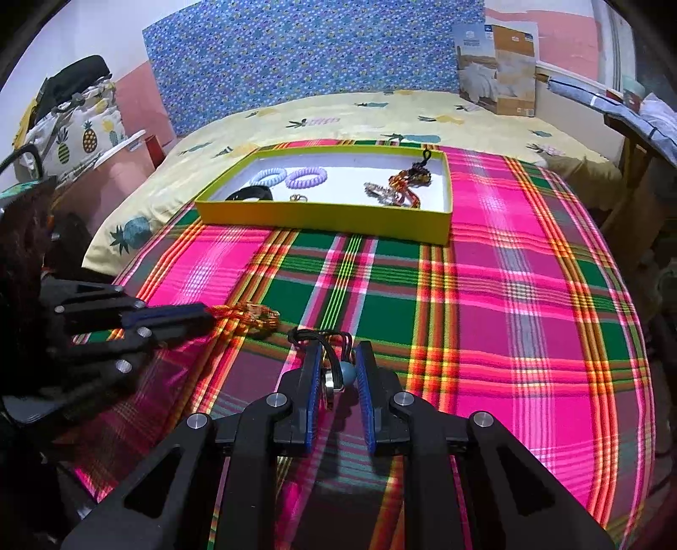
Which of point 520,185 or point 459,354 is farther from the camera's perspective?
point 520,185

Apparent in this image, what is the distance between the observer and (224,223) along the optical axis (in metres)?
0.274

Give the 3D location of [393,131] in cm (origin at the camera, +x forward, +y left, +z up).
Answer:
(66.9, -16.8, 45.5)

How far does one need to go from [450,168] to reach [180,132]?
5.083ft

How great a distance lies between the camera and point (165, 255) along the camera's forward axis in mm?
253

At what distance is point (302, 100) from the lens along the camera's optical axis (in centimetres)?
111.7

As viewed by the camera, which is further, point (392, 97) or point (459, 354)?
point (392, 97)

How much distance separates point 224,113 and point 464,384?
159.2 centimetres

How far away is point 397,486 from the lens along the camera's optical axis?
0.100 metres

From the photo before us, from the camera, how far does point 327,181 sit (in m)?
0.307

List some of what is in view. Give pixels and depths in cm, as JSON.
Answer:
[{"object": "plaid cloth", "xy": [487, 296], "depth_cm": 17.0}]

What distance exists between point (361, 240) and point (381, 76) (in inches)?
55.87

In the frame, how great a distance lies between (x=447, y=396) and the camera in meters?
0.129

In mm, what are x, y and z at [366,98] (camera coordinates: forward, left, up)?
(1081, -150, 950)

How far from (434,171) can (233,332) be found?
294 millimetres

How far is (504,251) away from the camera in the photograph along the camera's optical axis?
0.651 feet

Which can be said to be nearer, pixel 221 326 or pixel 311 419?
pixel 311 419

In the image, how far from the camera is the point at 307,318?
0.585 feet
